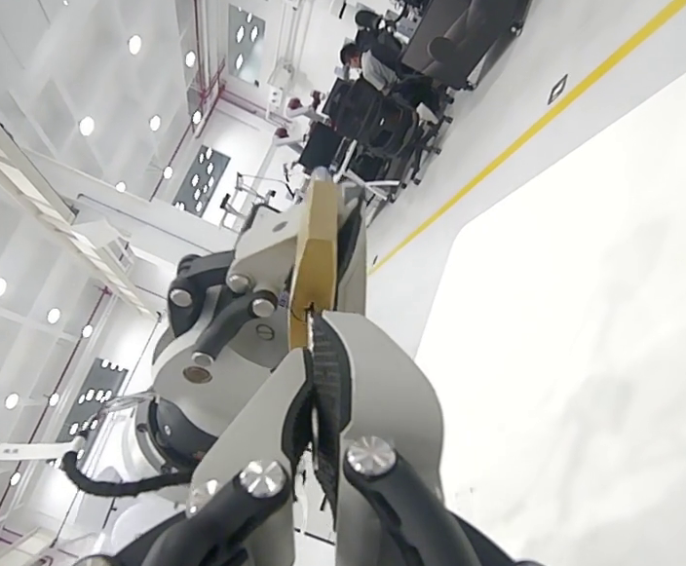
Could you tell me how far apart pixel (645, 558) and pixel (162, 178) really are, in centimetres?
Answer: 724.3 cm
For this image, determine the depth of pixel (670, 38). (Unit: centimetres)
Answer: 169.7 cm
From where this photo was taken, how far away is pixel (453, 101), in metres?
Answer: 4.520 m
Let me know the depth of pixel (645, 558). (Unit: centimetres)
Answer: 23.1 cm
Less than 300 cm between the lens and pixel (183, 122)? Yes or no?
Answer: No
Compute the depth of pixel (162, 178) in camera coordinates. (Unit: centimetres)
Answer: 672.3 cm
